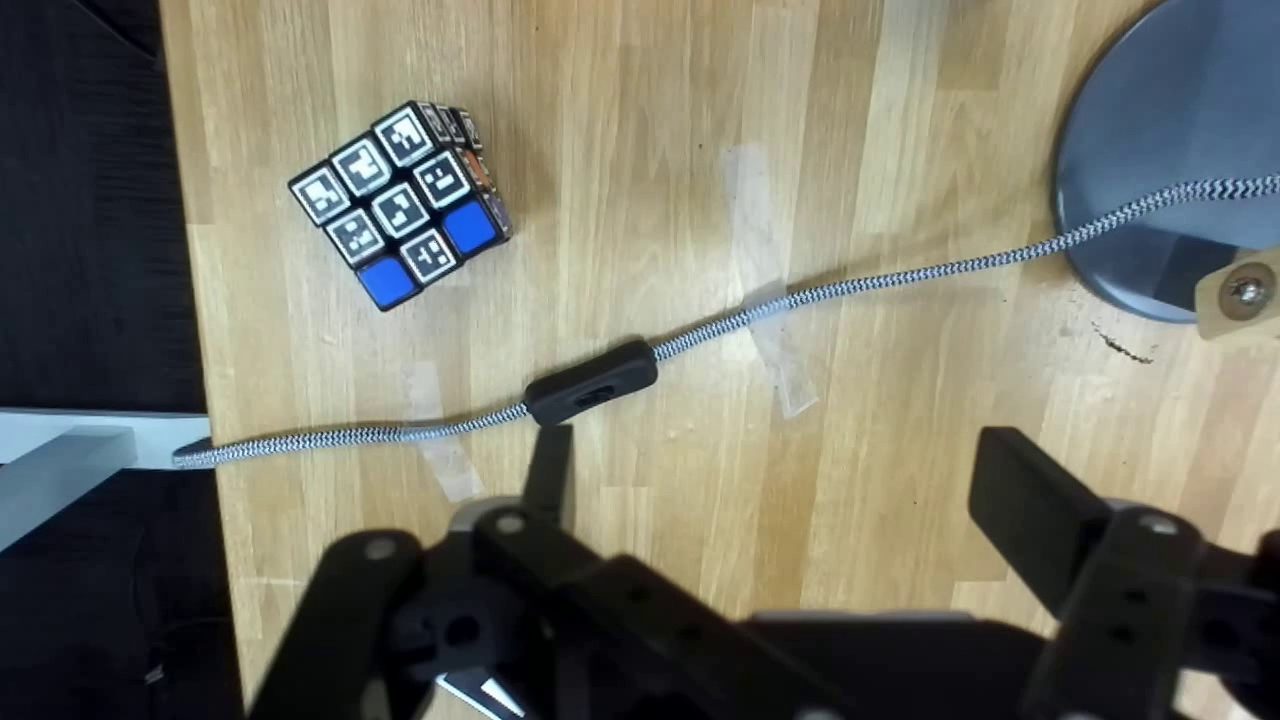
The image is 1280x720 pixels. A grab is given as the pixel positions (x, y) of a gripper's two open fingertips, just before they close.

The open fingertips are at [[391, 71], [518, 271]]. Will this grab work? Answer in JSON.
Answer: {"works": true}

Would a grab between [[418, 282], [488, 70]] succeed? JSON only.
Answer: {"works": false, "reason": "finger_hits_object"}

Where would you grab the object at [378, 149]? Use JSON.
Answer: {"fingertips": [[328, 249], [513, 163]]}

